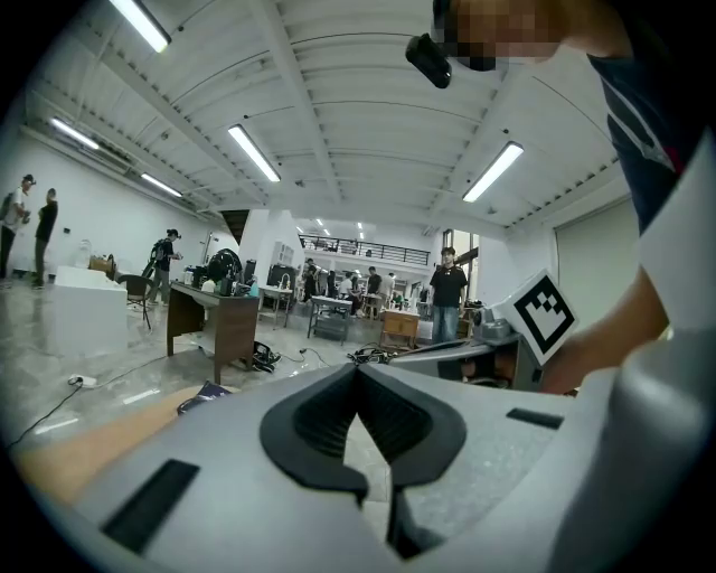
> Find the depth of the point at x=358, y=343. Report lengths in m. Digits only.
3.18
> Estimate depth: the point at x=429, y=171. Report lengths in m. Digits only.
2.15
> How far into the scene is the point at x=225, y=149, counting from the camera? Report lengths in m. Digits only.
1.91
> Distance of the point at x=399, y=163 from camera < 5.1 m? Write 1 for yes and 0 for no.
1
